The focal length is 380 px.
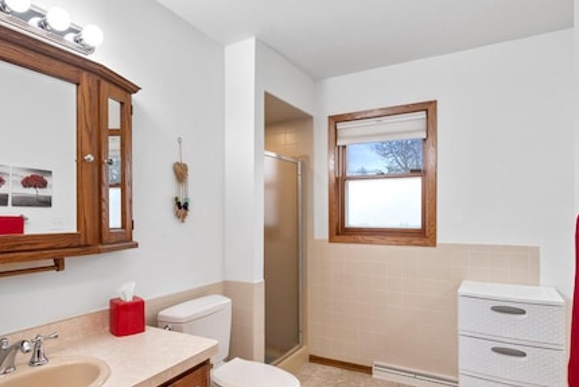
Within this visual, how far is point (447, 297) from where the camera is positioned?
288 cm

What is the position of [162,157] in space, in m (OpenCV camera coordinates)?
(-0.71, -0.20, 2.06)

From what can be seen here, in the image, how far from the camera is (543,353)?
2.22 meters

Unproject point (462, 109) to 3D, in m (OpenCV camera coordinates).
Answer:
(1.22, -0.58, 2.95)

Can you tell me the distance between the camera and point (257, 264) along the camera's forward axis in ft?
8.19

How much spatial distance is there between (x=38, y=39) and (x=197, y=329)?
1.46 m

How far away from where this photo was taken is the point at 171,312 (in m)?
1.87

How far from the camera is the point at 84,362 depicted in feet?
4.25

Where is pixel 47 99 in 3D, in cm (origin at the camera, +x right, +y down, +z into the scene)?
(-95, -37, 143)

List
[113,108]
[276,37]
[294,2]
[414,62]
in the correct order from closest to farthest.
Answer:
[113,108]
[294,2]
[276,37]
[414,62]

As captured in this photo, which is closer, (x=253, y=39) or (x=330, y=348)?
(x=253, y=39)

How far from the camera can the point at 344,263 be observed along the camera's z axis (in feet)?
10.6

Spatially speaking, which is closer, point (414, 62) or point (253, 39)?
point (253, 39)

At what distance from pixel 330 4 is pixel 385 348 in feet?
8.05

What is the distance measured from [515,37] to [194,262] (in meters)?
2.56

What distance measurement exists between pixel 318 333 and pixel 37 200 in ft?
8.36

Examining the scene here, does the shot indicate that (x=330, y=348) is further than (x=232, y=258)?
Yes

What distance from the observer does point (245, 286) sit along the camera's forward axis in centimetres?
245

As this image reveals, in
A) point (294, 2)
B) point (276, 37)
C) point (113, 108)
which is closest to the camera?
point (113, 108)

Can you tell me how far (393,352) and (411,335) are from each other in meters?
0.20

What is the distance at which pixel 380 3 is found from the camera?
7.48 feet

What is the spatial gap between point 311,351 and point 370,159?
5.64ft

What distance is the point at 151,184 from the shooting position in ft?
6.52
